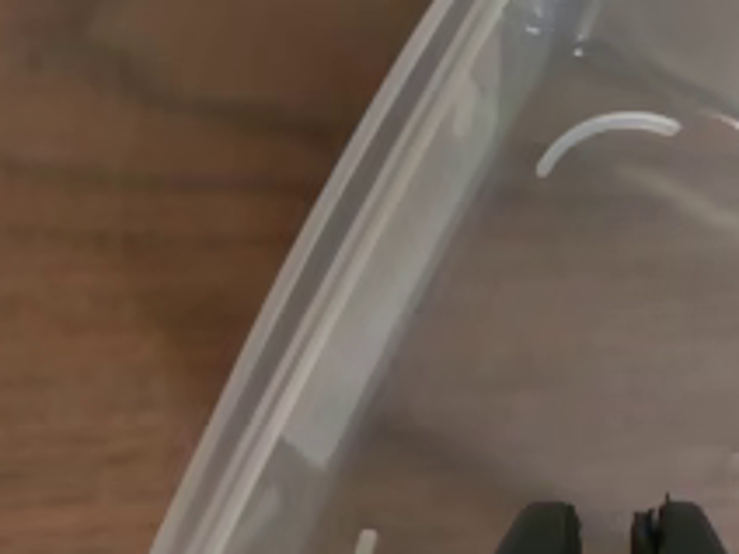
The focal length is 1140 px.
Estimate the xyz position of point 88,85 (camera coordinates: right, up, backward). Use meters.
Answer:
(-0.064, 0.046, -0.284)

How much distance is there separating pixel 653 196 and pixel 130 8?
0.136 m

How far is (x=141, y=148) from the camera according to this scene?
0.280 metres

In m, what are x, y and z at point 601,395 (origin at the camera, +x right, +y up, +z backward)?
(0.054, -0.028, -0.263)

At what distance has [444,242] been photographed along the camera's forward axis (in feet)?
0.891

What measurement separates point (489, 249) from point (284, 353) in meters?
0.116

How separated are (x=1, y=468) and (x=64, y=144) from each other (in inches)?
2.87

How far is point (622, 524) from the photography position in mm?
256

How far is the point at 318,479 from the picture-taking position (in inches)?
10.21

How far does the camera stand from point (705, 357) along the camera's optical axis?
0.867 ft

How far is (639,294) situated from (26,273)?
5.47 inches

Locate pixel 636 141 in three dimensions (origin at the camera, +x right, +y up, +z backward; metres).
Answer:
(0.067, 0.034, -0.277)

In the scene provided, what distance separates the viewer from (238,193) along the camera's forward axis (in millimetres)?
277

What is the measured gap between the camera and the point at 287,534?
0.252 meters

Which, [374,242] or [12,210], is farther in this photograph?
[12,210]

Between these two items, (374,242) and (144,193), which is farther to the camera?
(144,193)

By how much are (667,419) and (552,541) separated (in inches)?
7.28

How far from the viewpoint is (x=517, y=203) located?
10.81 inches

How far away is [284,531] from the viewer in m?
0.252

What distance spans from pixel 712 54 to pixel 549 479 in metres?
0.109
